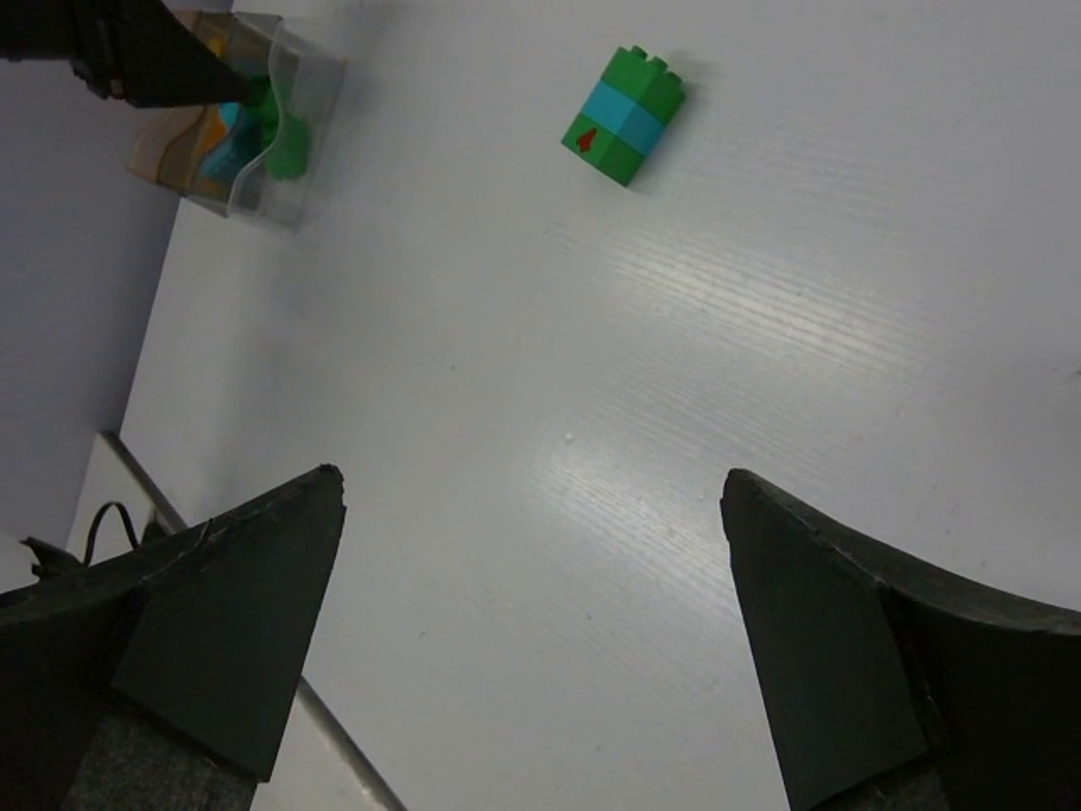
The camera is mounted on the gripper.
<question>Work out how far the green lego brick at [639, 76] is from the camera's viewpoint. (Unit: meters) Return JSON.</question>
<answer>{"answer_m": 0.34}</answer>
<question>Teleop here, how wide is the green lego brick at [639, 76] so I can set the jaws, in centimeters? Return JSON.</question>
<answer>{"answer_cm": 2}</answer>
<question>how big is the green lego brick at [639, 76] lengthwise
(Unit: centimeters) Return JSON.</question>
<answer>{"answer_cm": 4}</answer>
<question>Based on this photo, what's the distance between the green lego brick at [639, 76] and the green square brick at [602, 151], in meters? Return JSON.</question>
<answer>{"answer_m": 0.04}</answer>
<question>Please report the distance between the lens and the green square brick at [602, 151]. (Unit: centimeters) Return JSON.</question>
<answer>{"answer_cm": 35}</answer>
